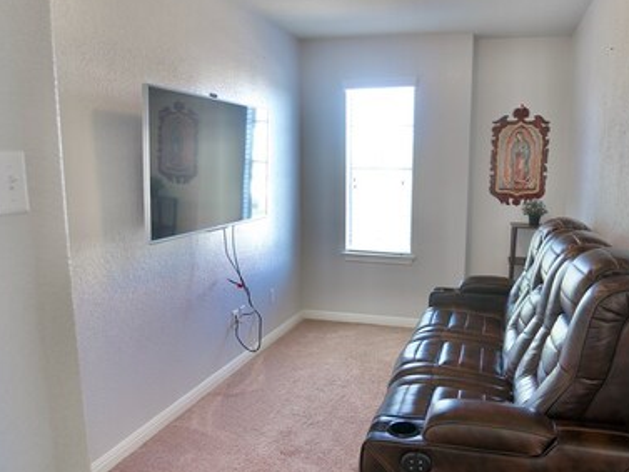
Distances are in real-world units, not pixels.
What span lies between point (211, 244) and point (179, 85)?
0.90 m

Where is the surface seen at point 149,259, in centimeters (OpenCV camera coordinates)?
(-79, 12, 275)

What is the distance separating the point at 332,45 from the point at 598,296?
341cm

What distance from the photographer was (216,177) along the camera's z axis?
2.95 metres

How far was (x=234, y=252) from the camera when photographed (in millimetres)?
3549

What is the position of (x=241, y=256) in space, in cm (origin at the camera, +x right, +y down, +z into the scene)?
(-47, 13, 364)

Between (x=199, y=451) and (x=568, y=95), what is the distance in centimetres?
356

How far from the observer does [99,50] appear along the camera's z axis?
2406 millimetres

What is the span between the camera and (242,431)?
9.24 ft

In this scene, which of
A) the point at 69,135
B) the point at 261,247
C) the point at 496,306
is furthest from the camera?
the point at 261,247

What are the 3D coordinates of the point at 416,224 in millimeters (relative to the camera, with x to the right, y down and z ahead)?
(830, -93, 4421)

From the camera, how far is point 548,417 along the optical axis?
1.56 metres

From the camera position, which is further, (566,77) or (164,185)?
(566,77)

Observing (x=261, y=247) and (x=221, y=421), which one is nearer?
(x=221, y=421)

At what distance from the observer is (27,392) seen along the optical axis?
111cm

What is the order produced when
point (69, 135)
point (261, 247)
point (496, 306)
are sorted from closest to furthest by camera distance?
1. point (69, 135)
2. point (496, 306)
3. point (261, 247)

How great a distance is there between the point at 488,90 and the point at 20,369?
13.1ft

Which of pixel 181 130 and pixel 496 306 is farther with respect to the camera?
pixel 496 306

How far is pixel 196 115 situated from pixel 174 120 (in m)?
0.18

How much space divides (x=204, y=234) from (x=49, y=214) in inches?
81.5

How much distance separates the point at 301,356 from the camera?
12.7ft

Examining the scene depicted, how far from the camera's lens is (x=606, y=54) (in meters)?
2.75

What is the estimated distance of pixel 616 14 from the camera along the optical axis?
8.30 ft
